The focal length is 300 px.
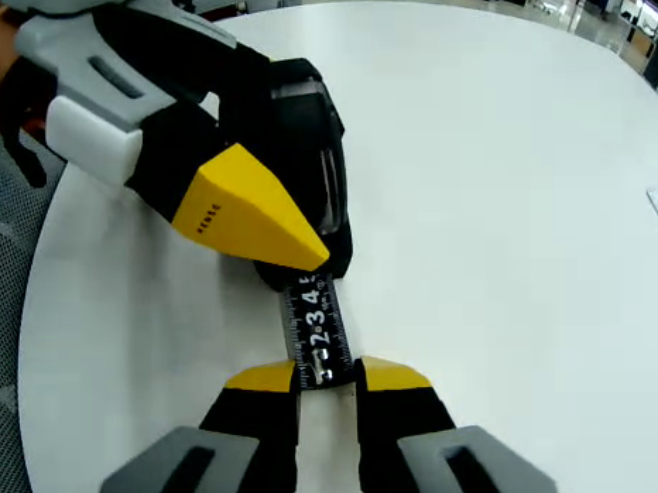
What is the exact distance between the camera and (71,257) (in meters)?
0.158

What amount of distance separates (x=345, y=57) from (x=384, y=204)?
188 millimetres

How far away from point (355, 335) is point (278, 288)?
1.66 inches

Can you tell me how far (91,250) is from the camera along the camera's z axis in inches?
6.32

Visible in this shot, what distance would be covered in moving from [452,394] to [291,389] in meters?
0.083

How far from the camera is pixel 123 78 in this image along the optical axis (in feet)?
0.210

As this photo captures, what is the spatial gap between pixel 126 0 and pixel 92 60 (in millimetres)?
57

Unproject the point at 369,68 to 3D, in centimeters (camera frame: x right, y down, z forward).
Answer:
(4.0, -16.8, 24.7)

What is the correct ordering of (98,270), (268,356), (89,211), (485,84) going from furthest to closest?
1. (485,84)
2. (89,211)
3. (98,270)
4. (268,356)

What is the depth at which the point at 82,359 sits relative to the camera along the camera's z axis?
4.94 inches

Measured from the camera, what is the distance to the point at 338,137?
0.328ft

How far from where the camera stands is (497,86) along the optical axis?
0.240 metres

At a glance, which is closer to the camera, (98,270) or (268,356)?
(268,356)

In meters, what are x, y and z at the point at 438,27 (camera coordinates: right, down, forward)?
(0.156, -0.297, 0.312)

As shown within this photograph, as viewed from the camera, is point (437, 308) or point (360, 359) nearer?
point (360, 359)

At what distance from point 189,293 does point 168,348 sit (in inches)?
1.29

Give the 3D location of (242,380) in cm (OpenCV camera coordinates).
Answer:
(-2.7, 4.4, 8.7)

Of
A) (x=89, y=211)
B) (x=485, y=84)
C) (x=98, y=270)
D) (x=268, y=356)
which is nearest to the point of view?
(x=268, y=356)

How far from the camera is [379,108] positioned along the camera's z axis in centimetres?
21.5

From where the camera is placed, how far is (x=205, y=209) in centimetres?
7.8

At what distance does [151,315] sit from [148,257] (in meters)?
0.037

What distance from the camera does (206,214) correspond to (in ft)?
0.259

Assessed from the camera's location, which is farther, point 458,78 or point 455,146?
point 458,78
